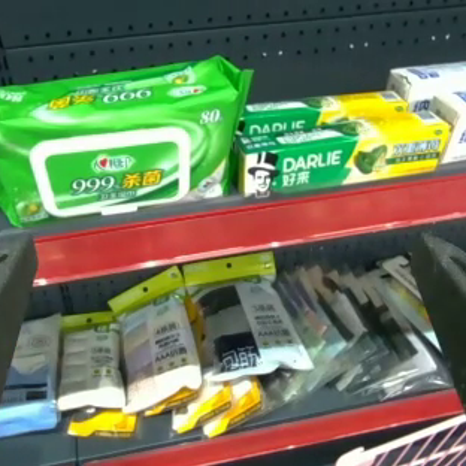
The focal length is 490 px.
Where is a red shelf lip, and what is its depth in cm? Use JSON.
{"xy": [392, 203], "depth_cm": 46.4}
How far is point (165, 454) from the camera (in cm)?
81.2
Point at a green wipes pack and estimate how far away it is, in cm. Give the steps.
Pixel: (106, 144)
Opposite edges: (92, 76), (111, 212)
Size in the image = √((111 − 92)² + (212 − 76)²) = 137 px
Physical size ≈ 10.5 cm
Distance = focal length × physical size ÷ size in the image = 490 × 10.5 ÷ 137 = 37.6 cm
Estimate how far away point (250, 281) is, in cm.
91.7
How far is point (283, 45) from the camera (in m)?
0.650
